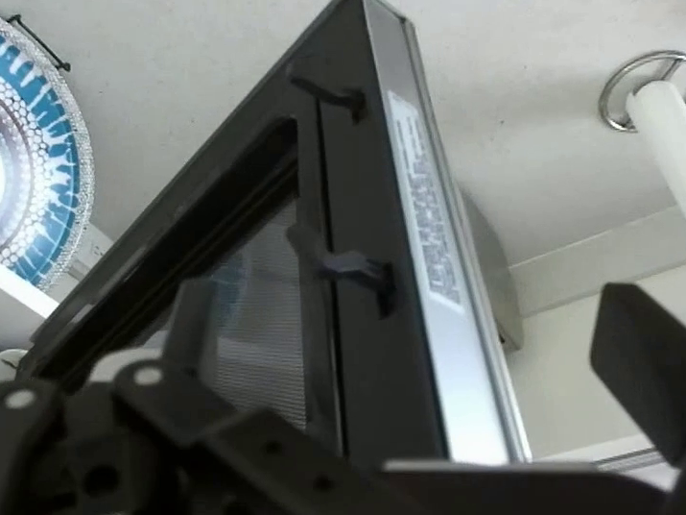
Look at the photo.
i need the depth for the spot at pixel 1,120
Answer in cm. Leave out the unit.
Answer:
87.7
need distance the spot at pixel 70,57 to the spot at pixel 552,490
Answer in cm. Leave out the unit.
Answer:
95.7
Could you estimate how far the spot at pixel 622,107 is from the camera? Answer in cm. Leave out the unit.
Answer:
106.6
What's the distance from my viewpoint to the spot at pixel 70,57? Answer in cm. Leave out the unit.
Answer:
91.6
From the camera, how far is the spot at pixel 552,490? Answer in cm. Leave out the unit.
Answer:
9.8
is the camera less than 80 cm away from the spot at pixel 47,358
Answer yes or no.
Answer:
yes
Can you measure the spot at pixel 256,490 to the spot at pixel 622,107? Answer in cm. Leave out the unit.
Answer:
109.3
